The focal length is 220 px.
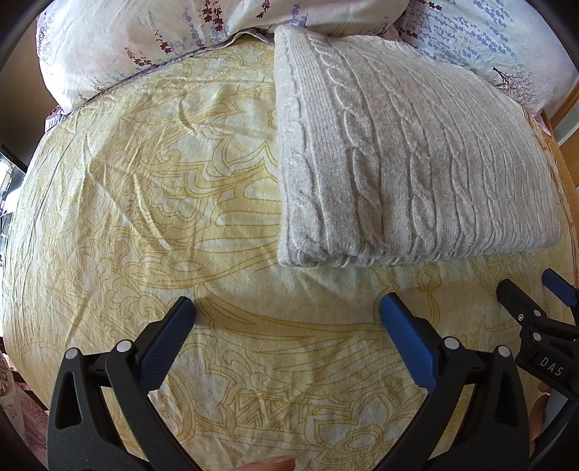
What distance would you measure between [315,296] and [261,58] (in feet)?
0.737

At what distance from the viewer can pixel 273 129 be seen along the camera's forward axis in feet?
0.451

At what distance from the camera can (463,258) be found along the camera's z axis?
11.0 centimetres

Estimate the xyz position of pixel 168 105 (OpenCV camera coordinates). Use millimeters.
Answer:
(-107, -117, 153)

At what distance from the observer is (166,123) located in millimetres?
145

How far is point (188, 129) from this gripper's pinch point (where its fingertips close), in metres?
0.138

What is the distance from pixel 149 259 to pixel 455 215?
0.535ft

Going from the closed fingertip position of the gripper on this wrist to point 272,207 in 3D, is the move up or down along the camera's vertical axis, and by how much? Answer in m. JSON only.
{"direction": "up", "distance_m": 0.051}

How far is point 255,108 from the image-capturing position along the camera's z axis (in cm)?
14.6

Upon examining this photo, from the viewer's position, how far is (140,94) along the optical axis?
16.1cm

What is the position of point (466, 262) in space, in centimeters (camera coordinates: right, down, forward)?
(11.6, 1.6, 11.0)

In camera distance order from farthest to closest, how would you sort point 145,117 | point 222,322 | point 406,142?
1. point 145,117
2. point 222,322
3. point 406,142

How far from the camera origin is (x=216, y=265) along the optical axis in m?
0.112

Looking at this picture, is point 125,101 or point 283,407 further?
point 125,101

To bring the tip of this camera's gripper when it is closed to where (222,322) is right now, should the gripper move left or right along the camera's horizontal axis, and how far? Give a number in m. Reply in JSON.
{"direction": "left", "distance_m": 0.033}

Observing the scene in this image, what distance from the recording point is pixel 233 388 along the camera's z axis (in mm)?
92

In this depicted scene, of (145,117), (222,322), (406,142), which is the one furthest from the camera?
(145,117)

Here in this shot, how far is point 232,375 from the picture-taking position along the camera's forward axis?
3.72 inches

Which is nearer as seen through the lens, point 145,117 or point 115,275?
point 115,275

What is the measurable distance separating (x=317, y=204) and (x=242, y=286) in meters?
0.056

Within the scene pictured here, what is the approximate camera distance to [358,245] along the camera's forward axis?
0.081 meters

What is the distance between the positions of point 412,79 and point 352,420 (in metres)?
0.194

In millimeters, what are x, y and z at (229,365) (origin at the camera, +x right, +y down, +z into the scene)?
(-30, 65, 96)

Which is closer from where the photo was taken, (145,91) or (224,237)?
(224,237)

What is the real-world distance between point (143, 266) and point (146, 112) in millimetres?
147

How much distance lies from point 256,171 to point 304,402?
131 mm

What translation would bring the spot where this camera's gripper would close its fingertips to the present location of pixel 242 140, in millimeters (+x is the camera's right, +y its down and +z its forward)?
(-30, -99, 5)
